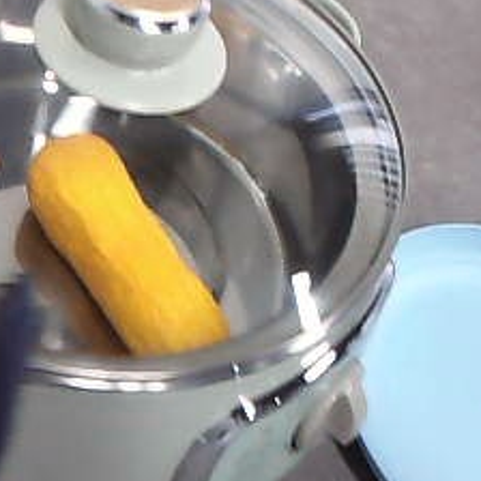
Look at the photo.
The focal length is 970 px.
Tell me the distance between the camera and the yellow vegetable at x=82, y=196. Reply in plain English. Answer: Somewhere near 39.4 cm.
